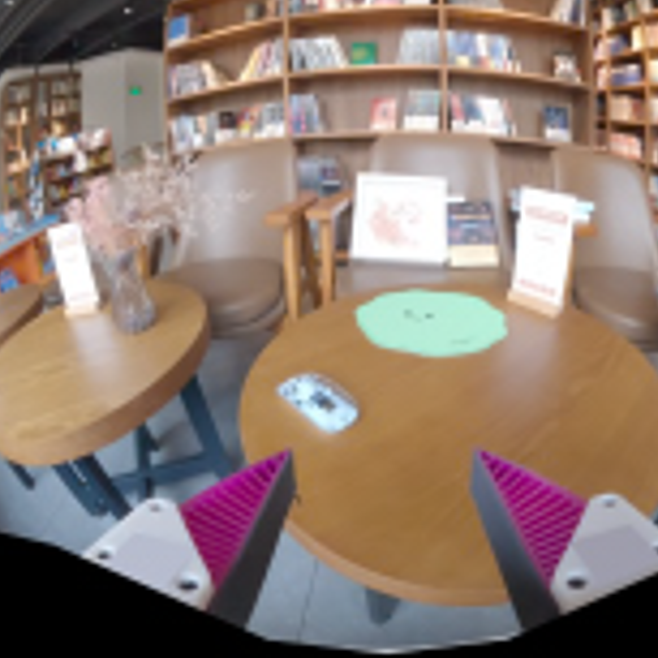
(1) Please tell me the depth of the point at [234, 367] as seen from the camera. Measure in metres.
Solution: 1.530 metres
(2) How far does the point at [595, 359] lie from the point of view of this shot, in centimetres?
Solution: 46.7 centimetres
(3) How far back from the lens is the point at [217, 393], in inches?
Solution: 54.4 inches
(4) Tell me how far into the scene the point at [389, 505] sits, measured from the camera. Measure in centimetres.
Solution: 32.3 centimetres
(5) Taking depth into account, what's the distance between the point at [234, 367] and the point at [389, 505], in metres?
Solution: 1.287 metres
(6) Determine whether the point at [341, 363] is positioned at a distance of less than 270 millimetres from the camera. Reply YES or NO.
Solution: NO
